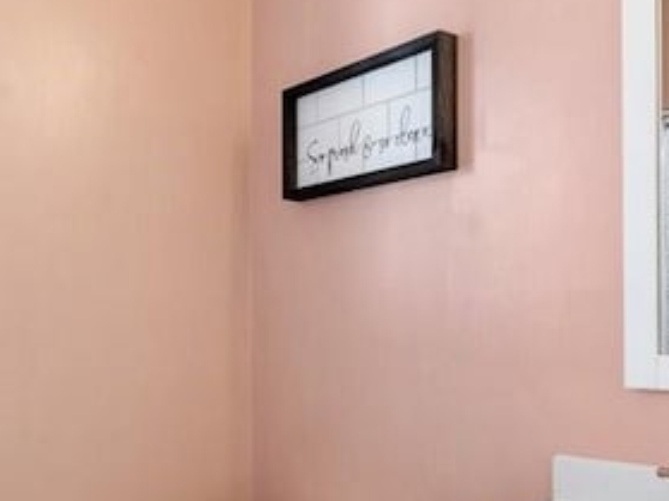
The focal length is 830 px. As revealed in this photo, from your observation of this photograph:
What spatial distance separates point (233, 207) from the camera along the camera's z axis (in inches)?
82.2

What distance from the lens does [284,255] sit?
1.98 m

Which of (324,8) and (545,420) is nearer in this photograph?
(545,420)

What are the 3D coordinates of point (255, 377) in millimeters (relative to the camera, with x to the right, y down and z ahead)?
(-199, 320, 2041)

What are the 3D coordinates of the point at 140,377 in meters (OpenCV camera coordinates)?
(-0.45, 0.30, 1.88)

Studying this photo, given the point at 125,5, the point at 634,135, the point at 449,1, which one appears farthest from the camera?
the point at 125,5

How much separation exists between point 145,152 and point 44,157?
244mm

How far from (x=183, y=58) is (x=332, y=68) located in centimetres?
39

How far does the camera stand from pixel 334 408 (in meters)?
1.81

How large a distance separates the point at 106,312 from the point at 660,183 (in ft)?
3.83

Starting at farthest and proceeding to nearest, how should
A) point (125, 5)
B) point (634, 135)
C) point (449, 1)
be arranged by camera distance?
point (125, 5), point (449, 1), point (634, 135)

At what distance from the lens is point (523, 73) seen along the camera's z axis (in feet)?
4.90

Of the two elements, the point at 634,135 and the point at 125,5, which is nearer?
the point at 634,135

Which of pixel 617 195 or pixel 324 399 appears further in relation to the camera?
pixel 324 399

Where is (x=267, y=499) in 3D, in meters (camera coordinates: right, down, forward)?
(-0.17, 0.61, 1.97)

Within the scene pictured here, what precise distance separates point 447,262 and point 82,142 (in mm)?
850

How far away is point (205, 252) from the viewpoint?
203 centimetres

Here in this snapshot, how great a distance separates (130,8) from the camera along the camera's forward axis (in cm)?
195

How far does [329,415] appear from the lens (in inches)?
71.6

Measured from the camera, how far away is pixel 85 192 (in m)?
1.83

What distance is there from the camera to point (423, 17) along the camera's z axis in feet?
5.52

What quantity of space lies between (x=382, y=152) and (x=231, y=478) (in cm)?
90

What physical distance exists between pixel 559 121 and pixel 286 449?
3.21 ft
